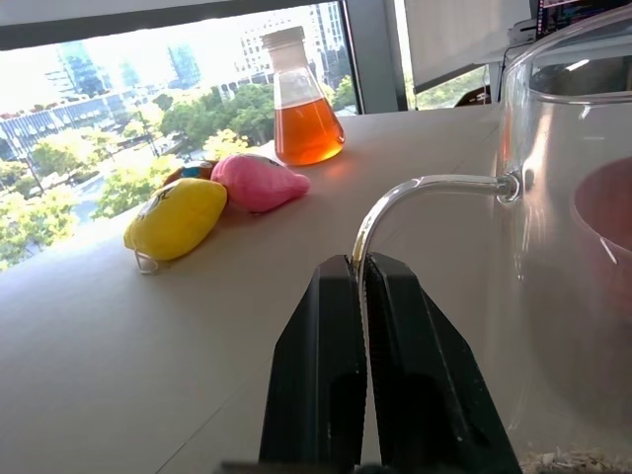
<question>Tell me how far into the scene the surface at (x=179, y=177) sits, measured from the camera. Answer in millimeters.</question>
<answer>About 441 mm.</answer>
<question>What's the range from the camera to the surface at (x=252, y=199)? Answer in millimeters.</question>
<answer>Close to 416 mm.</answer>
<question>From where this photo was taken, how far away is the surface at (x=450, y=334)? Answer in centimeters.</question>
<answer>It's about 6.9 cm away.</answer>
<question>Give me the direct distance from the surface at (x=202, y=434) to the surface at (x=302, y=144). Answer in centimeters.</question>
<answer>40.8 cm</answer>
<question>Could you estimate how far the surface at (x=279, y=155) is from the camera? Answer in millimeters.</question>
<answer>It's roughly 548 mm from the lens.</answer>
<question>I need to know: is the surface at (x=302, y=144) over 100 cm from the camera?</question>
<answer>no</answer>
